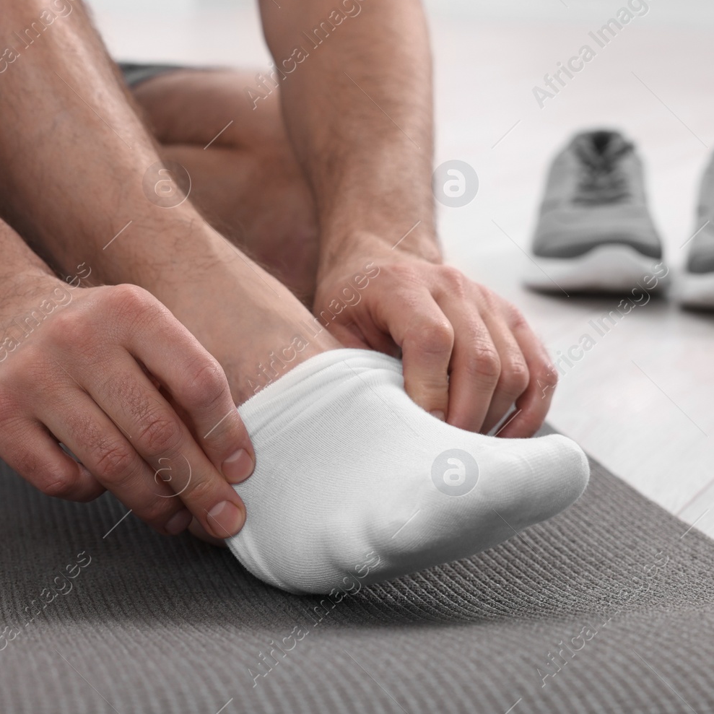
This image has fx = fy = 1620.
- the white sock @ (380,481) how wide
- about 3.9 inches
- Say the depth of the white sock @ (380,481).
- about 28.1 inches
